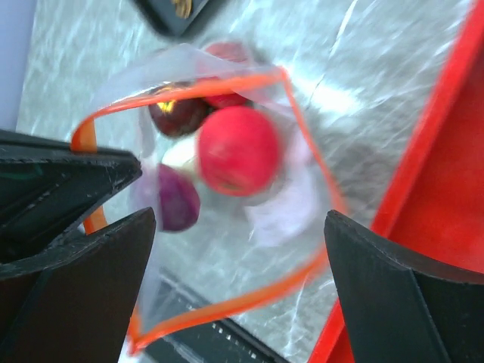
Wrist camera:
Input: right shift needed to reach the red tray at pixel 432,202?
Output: yes
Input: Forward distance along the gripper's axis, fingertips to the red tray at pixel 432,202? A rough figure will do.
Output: In the pointing direction, the distance still to close between the jaws and the red tray at pixel 432,202 is 8 centimetres.
